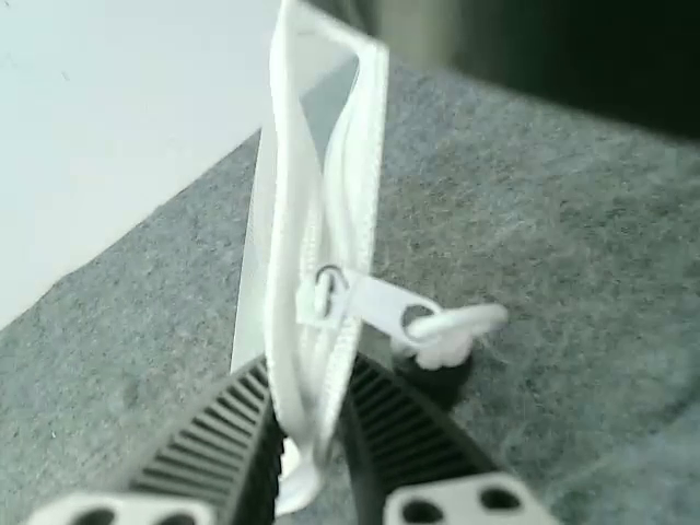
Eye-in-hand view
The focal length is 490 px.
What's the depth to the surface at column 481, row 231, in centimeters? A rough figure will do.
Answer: 26 centimeters, roughly.
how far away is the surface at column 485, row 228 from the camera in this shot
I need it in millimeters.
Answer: Around 257 millimeters.
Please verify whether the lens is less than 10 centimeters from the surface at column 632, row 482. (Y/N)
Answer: N
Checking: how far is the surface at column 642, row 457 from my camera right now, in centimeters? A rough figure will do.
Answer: The depth is 19 centimeters.
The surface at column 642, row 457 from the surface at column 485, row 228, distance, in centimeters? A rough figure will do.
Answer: Somewhere around 12 centimeters.
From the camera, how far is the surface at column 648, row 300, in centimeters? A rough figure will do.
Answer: About 21 centimeters.
